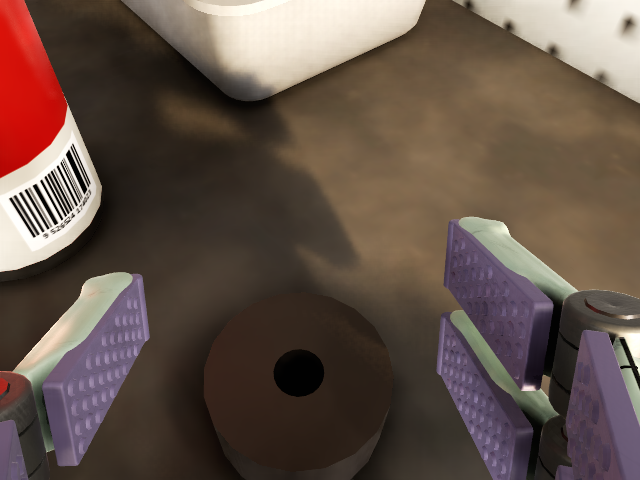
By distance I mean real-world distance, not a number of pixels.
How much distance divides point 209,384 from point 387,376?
4.8 cm

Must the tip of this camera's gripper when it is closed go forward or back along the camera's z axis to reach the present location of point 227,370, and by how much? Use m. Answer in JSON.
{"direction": "forward", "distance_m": 0.019}

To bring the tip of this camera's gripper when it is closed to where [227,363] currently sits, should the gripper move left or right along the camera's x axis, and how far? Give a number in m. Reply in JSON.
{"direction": "left", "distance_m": 0.020}

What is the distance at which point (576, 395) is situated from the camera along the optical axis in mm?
81

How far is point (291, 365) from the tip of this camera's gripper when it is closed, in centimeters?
3.5

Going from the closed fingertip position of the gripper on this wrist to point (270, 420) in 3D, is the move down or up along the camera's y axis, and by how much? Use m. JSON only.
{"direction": "down", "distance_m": 0.026}

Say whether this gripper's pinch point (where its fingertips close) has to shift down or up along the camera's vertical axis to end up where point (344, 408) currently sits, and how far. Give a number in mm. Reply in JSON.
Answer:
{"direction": "down", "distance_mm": 23}

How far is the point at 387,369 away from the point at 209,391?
49 mm

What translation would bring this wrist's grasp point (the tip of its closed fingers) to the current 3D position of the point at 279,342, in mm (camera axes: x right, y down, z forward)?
(-6, 8, 25)

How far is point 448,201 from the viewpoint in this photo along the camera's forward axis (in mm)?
224

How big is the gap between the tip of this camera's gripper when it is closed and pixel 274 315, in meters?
0.031

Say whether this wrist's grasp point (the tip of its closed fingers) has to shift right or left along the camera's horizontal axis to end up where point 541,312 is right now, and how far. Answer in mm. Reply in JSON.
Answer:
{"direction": "right", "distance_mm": 43}

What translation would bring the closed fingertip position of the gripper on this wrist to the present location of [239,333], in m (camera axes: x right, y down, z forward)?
(-0.018, 0.006, 0.027)

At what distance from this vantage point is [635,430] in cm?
6.1

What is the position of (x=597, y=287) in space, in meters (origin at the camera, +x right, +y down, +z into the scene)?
(0.102, 0.018, 0.199)

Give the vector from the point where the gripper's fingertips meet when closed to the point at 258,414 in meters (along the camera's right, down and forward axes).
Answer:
(-0.010, 0.025, 0.012)

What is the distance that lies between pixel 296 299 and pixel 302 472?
1.94 inches

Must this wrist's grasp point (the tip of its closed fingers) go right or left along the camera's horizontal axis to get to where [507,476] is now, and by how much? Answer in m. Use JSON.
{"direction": "right", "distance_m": 0.042}

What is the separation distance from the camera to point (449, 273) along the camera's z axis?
0.451ft

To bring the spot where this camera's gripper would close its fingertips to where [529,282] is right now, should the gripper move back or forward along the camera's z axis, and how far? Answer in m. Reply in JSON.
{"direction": "back", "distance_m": 0.029}
